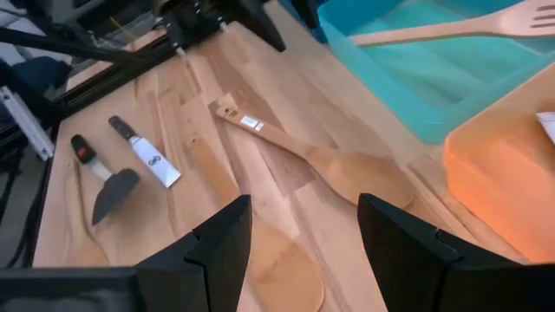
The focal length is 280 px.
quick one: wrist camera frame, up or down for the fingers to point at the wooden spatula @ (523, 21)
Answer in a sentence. To face the wooden spatula @ (523, 21) head-on, the arm should shift in its camera frame up.
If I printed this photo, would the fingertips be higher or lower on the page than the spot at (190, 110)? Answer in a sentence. In the photo, the fingertips appear lower than the spot at (190, 110).
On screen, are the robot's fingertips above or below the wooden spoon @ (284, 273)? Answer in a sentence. In the 2D image, the robot's fingertips are above the wooden spoon @ (284, 273).
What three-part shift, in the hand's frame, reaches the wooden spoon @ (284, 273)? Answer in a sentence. In gripper coordinates, the offset from the fingertips to the wooden spoon @ (284, 273) is 0.010m left, 0.147m down and 0.120m forward.
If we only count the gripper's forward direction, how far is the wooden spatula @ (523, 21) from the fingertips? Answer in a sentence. The approach depth from the fingertips to the wooden spatula @ (523, 21) is about 0.200m.
